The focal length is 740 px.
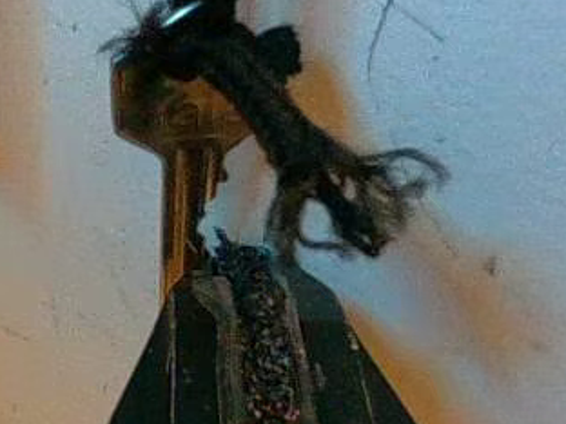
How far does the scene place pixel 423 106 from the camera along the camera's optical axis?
0.097m

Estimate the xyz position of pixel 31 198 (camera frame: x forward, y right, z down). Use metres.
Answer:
(0.154, -0.054, -0.003)

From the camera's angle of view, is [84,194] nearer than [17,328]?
Yes

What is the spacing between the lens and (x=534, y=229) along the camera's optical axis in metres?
0.098

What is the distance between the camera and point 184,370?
0.252 ft

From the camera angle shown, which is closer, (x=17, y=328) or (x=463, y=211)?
(x=463, y=211)

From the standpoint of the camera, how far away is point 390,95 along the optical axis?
0.321 ft

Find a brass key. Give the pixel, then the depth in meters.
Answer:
(185, 151), 0.099 meters

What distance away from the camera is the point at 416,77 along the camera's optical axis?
96 millimetres

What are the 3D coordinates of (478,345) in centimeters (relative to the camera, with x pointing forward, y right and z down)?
(10.9, 2.7, 1.9)

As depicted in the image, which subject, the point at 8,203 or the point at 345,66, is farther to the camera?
the point at 8,203

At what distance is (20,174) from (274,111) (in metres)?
0.079

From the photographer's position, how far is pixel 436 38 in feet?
0.305

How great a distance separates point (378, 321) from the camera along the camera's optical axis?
11.4 centimetres

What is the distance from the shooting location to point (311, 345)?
0.275ft

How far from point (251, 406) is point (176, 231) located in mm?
36

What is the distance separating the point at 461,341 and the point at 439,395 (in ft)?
0.037
